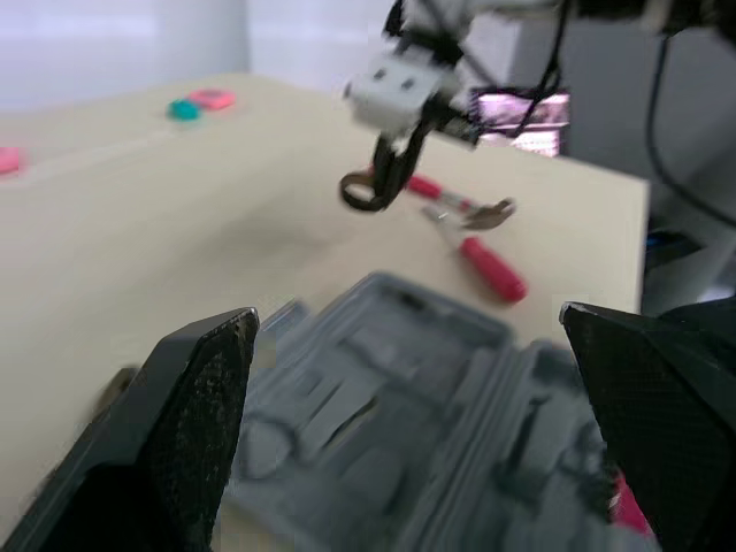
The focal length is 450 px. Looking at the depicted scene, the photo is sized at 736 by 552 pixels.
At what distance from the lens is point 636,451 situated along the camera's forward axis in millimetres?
76

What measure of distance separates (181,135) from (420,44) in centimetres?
41.2

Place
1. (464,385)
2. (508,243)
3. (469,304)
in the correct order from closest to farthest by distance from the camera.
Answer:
(464,385) < (469,304) < (508,243)

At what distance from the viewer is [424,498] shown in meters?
0.207

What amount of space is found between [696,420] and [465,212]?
0.432 meters

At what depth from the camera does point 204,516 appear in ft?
0.231

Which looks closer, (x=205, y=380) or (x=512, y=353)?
(x=205, y=380)

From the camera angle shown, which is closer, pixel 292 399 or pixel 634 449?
pixel 634 449

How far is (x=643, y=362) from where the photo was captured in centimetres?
7.3

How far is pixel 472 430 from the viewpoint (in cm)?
23.9

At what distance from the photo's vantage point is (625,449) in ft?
0.259

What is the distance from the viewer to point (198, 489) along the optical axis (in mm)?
68

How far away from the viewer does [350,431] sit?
23.9 cm

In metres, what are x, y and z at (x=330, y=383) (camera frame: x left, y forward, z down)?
(0.023, 0.264, 0.062)

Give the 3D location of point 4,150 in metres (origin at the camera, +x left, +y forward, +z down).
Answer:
(0.400, 0.488, -0.138)

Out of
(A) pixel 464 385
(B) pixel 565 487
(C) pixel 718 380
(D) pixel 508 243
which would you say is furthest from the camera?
(D) pixel 508 243

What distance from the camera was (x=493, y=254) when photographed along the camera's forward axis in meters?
0.391

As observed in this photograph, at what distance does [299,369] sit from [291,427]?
0.039 m

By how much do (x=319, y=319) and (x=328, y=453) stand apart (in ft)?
0.322

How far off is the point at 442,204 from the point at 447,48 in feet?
0.709

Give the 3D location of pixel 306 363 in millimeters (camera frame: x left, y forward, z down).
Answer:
(39, 273, 53)

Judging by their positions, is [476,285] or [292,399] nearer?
[292,399]

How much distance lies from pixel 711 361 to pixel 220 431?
78 mm
